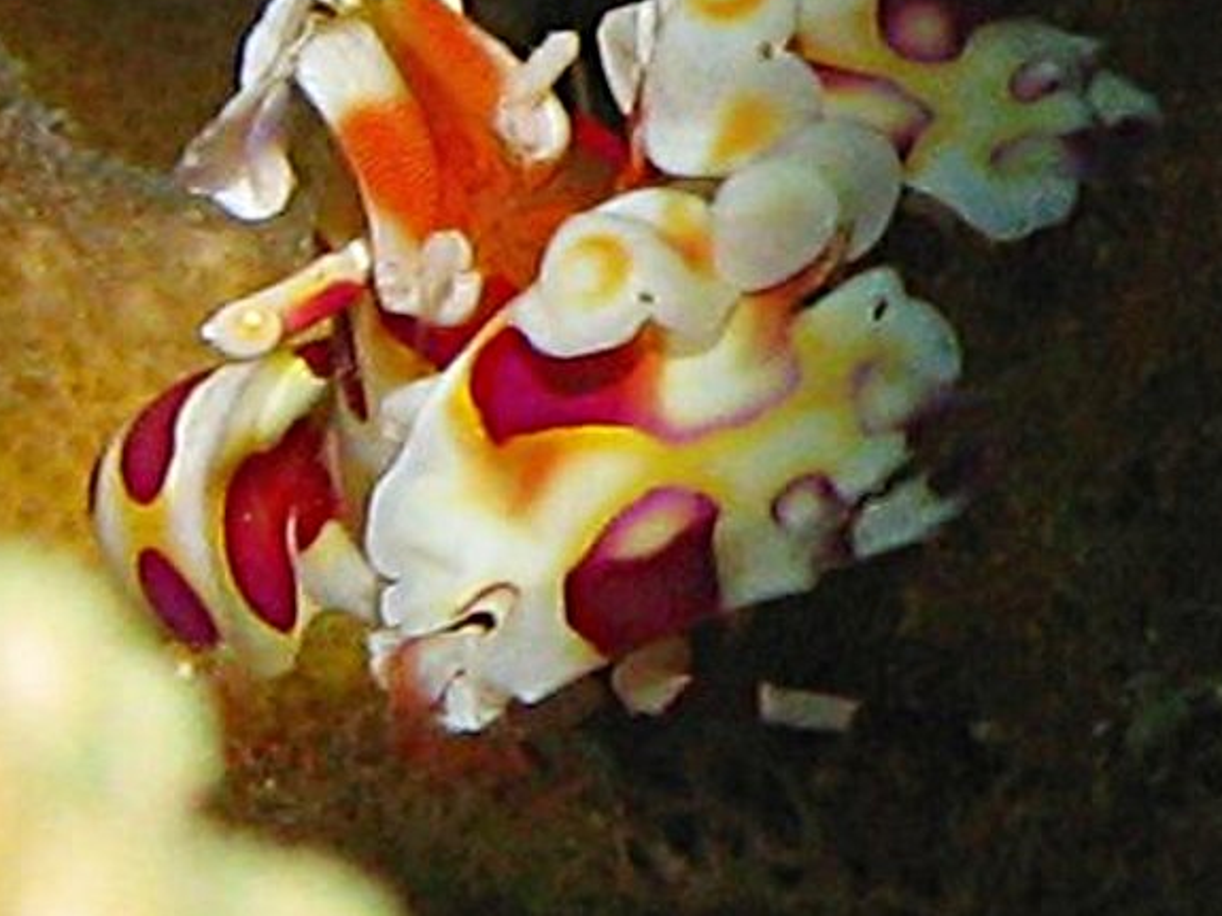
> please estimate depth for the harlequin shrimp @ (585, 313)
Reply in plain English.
Close to 5.6 inches.
